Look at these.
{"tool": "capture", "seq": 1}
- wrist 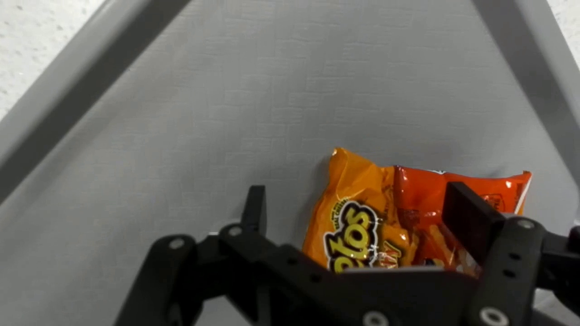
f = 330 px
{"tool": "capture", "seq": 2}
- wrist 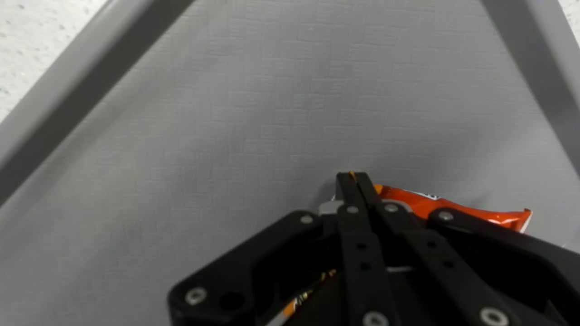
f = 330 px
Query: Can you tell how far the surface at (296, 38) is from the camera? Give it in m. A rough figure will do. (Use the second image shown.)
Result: 0.16
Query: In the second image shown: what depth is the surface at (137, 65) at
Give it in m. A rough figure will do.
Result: 0.15
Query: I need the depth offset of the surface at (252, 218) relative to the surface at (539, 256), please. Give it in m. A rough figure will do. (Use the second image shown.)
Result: 0.10
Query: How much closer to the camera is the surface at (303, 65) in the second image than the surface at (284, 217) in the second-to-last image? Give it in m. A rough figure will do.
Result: 0.04
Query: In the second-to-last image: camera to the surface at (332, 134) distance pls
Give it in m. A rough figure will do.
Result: 0.18
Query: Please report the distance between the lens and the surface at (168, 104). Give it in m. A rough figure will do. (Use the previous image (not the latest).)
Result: 0.16
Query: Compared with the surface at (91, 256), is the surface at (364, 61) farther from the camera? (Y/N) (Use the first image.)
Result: N
